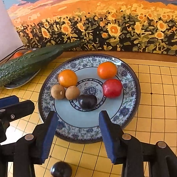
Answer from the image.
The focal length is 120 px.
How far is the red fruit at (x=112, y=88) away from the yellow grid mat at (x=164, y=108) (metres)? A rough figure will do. 0.10m
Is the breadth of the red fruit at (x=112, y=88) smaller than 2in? Yes
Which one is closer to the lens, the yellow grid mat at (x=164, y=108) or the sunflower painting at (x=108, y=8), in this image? The yellow grid mat
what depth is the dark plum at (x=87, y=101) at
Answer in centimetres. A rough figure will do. 18cm
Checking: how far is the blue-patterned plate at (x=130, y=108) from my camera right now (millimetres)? 168mm
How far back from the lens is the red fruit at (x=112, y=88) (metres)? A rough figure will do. 0.18m
